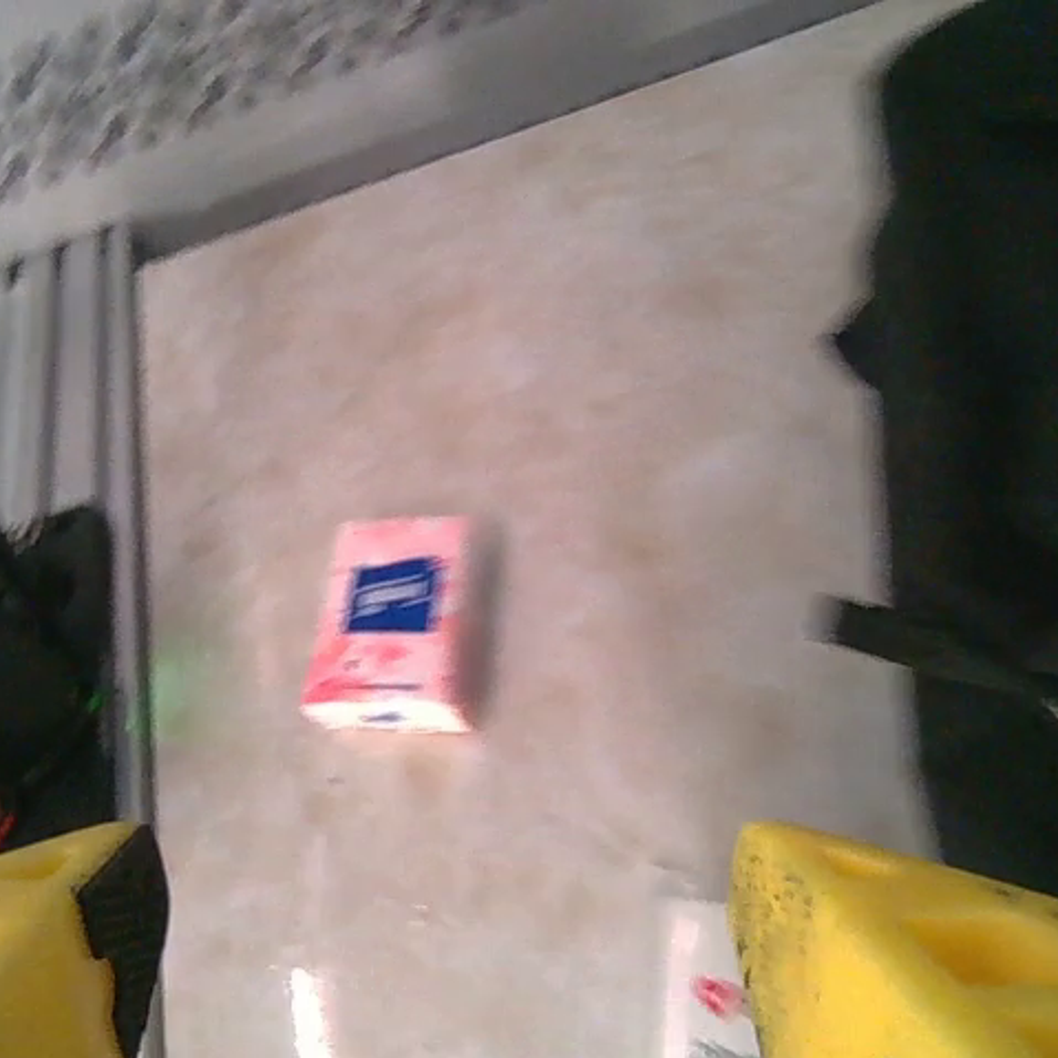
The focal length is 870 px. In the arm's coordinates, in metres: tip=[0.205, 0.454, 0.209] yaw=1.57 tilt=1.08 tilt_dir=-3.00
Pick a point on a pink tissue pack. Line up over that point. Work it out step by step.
Pink tissue pack: pixel (392, 621)
Spot straight below the gripper: (621, 1033)
Error right in the image: about -0.059 m
Error up in the image: about 0.121 m
Image right, in the arm's axes = (cos(yaw), sin(yaw)) = (cos(1.57), sin(1.57)) = (0.001, 1.000)
Image up, in the arm's axes = (-sin(yaw), cos(yaw)) = (-1.000, 0.001)
Move = error right * image right + error up * image up = -0.059 * (0.001, 1.000) + 0.121 * (-1.000, 0.001) = (-0.121, -0.059) m
Goal = tip + move = (0.205, 0.454) + (-0.121, -0.059) = (0.084, 0.395) m
Length of the move = sqrt((-0.121)^2 + (-0.059)^2) = 0.135 m
Lined up before moving (within 0.02 m)? 0.135 >= 0.02, so no
